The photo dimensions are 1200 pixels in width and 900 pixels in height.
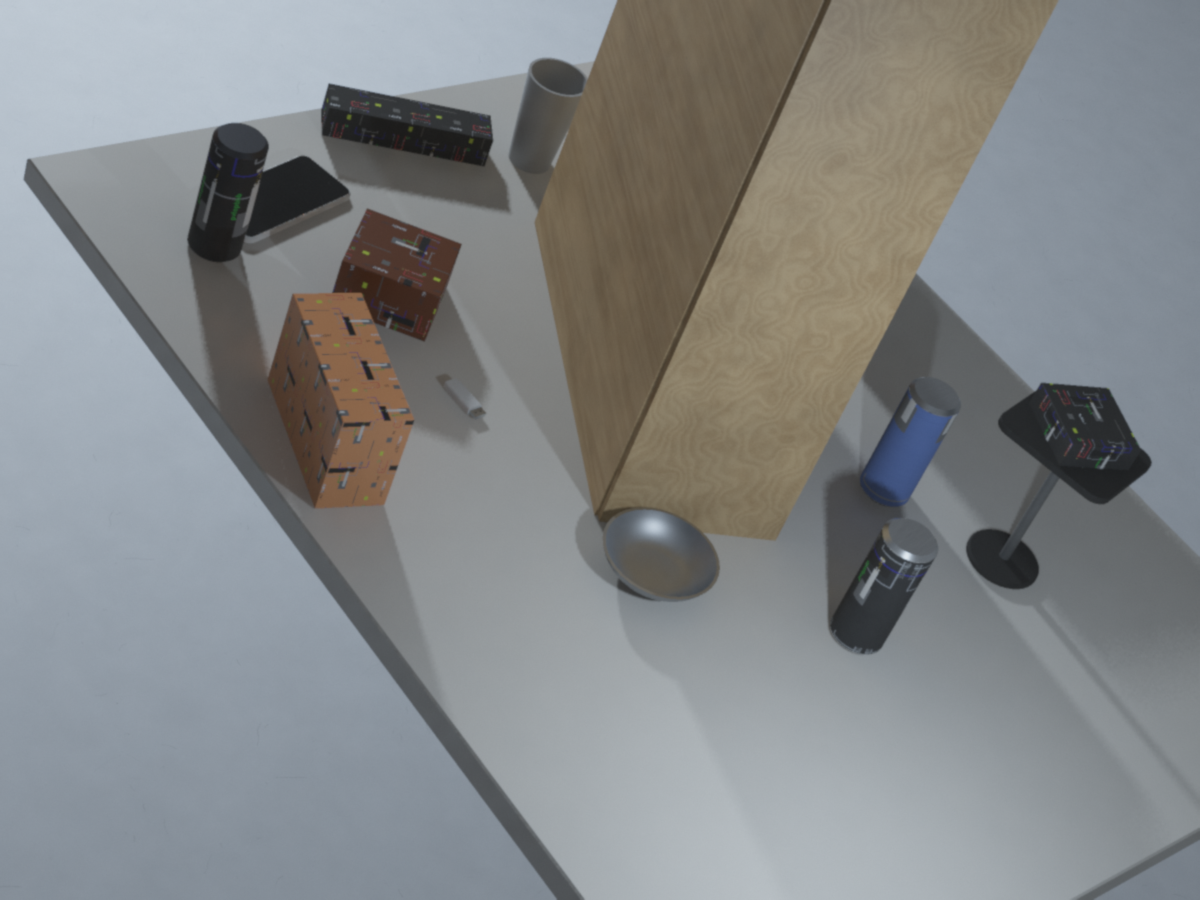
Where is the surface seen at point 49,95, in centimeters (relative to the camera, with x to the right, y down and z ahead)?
(-88.1, -56.7, 367.5)

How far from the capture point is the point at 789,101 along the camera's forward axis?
179.6 centimetres

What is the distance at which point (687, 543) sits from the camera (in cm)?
210.3

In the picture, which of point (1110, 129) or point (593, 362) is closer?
point (593, 362)

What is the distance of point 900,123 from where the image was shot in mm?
1828

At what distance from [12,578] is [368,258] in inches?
39.06

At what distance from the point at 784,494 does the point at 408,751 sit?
984 mm

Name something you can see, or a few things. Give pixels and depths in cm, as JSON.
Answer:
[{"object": "box", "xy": [406, 125], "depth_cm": 240.0}]

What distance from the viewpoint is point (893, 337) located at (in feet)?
8.06

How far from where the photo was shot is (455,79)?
13.331 feet

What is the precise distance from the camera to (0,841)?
2661mm

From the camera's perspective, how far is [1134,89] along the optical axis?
4817 mm

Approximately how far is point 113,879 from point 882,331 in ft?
4.00

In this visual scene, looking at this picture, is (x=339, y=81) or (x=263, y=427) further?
(x=339, y=81)

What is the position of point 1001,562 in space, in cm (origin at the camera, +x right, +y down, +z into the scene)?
(39.0, 10.9, 223.3)

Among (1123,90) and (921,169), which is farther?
(1123,90)

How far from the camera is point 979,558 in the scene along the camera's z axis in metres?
2.23

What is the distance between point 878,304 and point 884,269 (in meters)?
0.04
